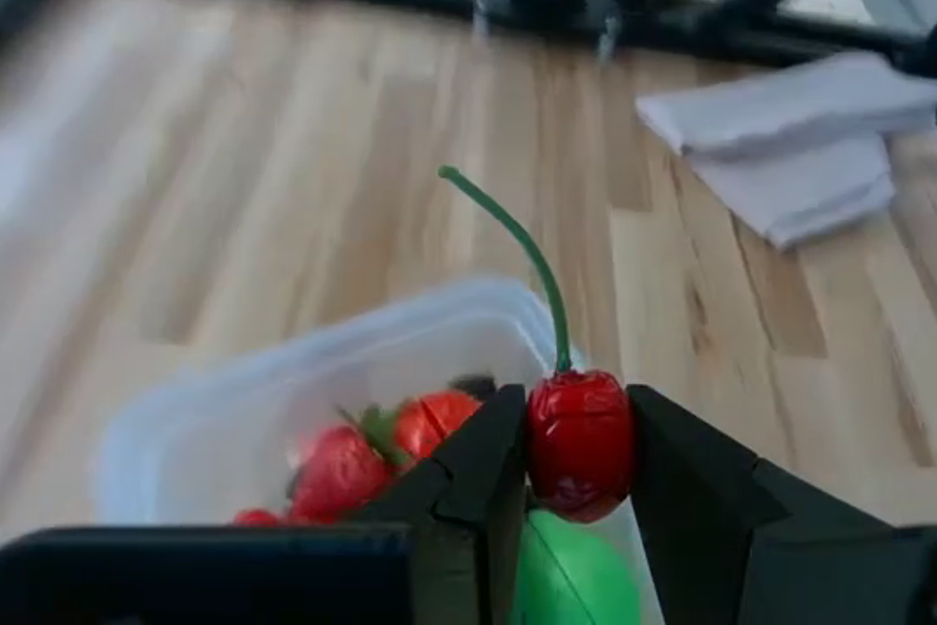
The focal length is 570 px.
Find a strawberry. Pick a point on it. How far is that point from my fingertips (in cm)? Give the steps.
Where the fingertips would meet: pixel (585, 415), depth ~ 11.0 cm
Strawberry: pixel (344, 470), depth ~ 21.1 cm
Ahead = object depth - fingertip depth = 21.1 - 11.0 = 10.1 cm
Right of the fingertips ~ -8.1 cm
Down from the fingertips ~ 3.8 cm
Distance = sqrt(ahead**2 + right**2 + down**2) = sqrt(10.1**2 + (-8.1)**2 + 3.8**2) = 13.5 cm
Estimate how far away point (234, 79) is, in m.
0.400
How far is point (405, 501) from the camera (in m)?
0.062
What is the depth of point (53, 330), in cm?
27.6
